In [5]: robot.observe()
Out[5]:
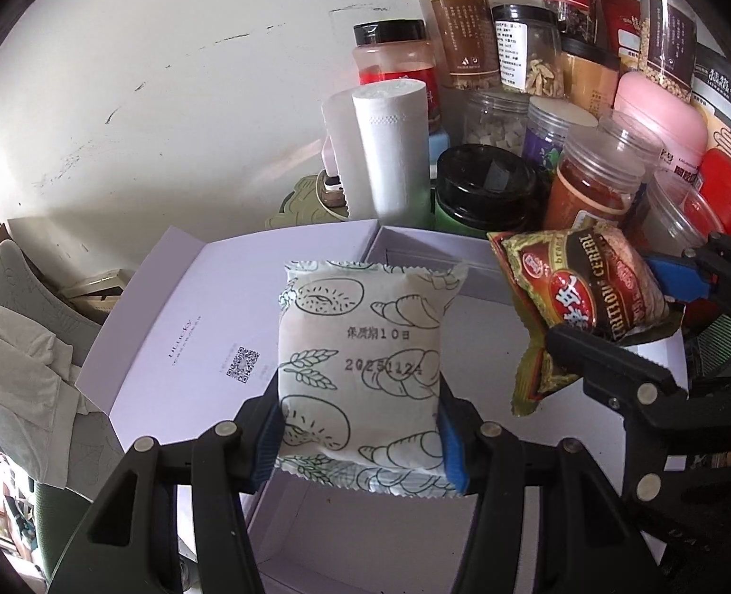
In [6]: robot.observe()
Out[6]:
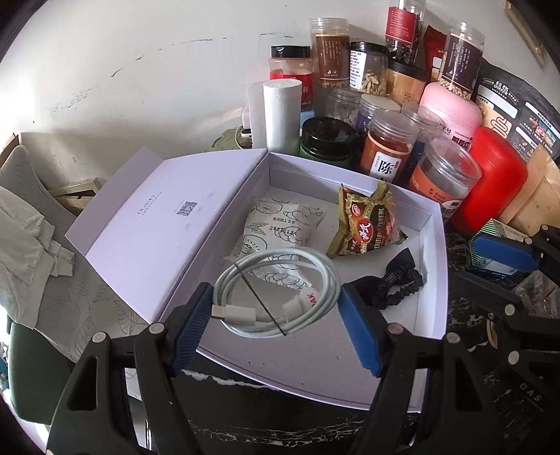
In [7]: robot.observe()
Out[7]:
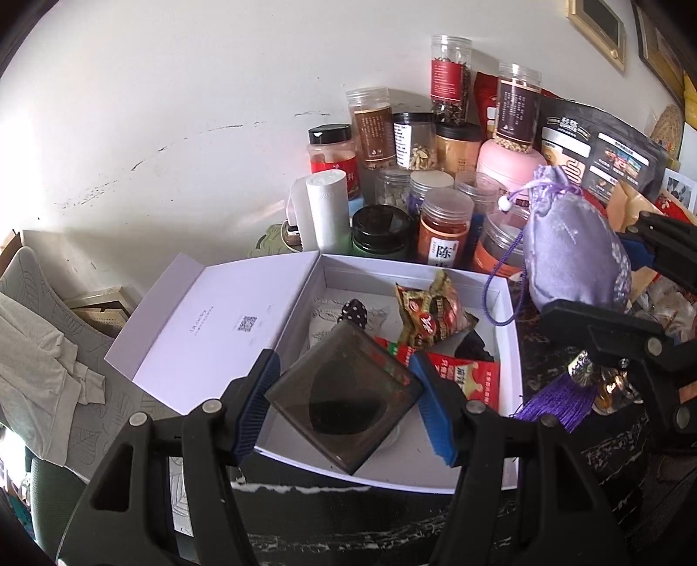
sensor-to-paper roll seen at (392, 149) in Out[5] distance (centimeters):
17.1
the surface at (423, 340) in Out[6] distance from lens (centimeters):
6.4
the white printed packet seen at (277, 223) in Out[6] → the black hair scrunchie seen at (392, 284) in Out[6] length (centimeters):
14.1
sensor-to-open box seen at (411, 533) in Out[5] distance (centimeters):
12.7
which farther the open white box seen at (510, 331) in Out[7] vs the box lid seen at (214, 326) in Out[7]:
box lid
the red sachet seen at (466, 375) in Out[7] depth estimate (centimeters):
23.5
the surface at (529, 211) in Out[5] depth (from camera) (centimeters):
17.2
